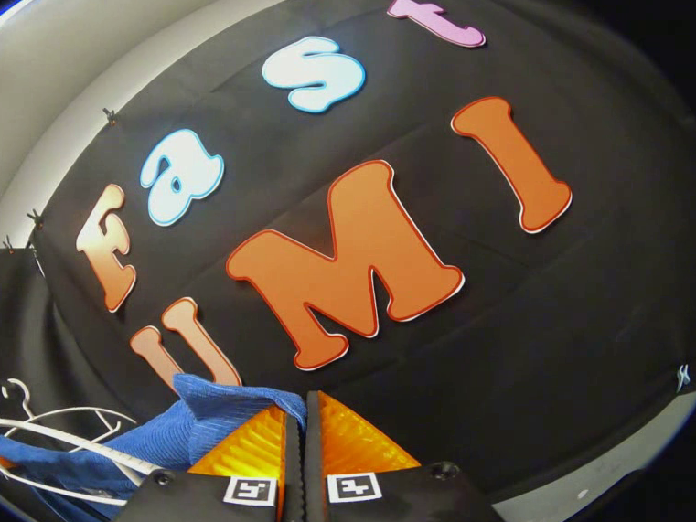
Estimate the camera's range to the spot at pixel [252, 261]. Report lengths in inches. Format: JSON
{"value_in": 20.8}
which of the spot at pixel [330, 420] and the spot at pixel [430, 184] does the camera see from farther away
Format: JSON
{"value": "spot at pixel [430, 184]"}
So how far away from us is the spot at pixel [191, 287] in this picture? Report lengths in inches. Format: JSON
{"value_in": 21.7}
